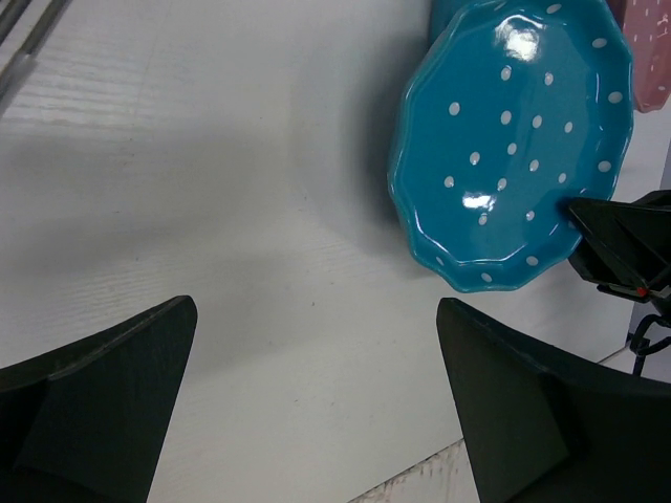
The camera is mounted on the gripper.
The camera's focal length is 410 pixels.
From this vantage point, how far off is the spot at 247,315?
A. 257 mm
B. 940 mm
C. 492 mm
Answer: A
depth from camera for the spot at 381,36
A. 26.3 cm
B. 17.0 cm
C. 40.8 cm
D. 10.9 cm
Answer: A
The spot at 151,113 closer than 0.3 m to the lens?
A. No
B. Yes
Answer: B
